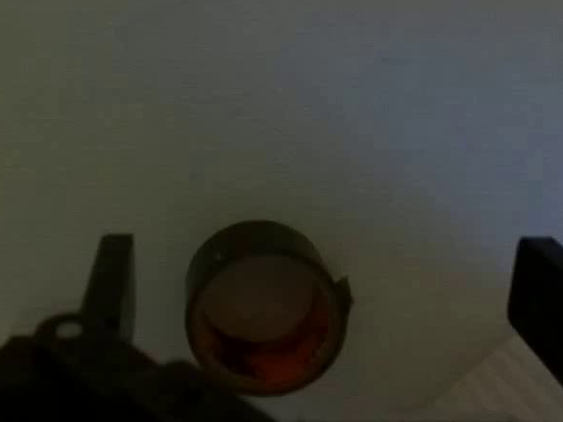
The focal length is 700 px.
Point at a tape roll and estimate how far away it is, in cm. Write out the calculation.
Pixel: (268, 307)
Opposite edges: (268, 222), (268, 394)
Apparent size = 394 - 222 = 172 px
Real size ≈ 5.2 cm
Distance = focal length * real size / apparent size = 700 * 5.2 / 172 = 21.2 cm
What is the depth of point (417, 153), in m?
0.223
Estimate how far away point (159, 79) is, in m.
0.219
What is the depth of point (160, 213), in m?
0.228
